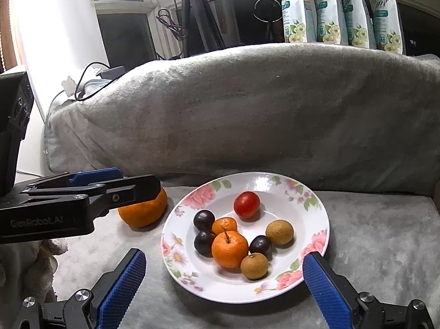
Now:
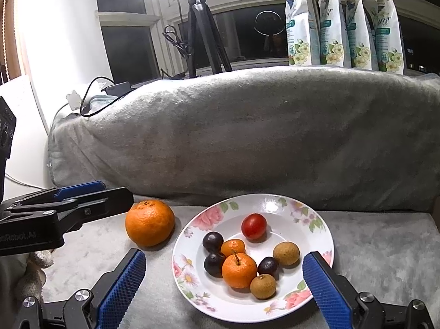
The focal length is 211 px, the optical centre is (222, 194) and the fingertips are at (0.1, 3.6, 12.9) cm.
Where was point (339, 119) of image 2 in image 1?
[334, 95]
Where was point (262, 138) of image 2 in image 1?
[254, 114]
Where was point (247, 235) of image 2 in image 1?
[240, 213]
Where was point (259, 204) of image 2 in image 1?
[253, 182]
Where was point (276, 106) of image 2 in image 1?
[268, 81]
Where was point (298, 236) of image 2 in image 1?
[293, 214]
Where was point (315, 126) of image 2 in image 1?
[309, 101]
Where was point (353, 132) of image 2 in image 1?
[348, 109]
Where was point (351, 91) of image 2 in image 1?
[345, 66]
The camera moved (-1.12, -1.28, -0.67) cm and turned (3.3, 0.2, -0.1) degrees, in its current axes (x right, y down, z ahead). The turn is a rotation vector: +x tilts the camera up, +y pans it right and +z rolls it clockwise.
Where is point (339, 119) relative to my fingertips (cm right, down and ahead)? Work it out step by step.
Match in image 1: (334, 95)
Lens distortion: too large to triangulate
Depth by eye: about 20.5 cm
Right of the camera: about 13.5 cm
Down from the camera: about -8.6 cm
Offset = (right, down, depth) - fingertips = (13.5, -8.6, 20.5) - (0.1, 3.6, 12.9) = (13.4, -12.2, 7.6) cm
Between the fingers? no
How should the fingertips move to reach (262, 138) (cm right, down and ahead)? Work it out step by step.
Match in image 1: (254, 114)
Lens distortion: too large to triangulate
Depth by eye: about 24.8 cm
Right of the camera: about 4.8 cm
Down from the camera: about -6.8 cm
Offset = (right, down, depth) - fingertips = (4.8, -6.8, 24.8) - (0.1, 3.6, 12.9) = (4.7, -10.4, 11.9) cm
Between the fingers? no
